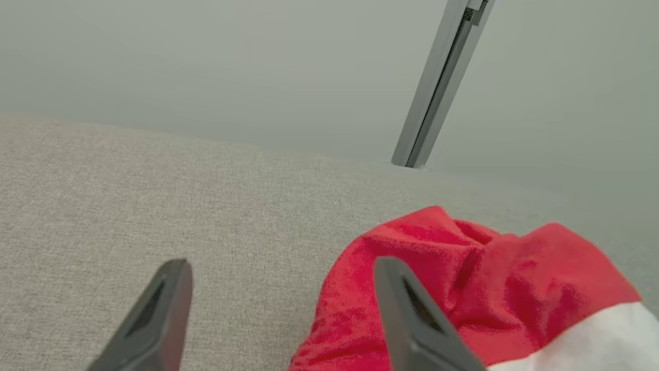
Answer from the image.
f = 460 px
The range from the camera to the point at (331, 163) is 17.0in.
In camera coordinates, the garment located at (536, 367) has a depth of 7.0in.
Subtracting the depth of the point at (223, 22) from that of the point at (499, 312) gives -16.9in.
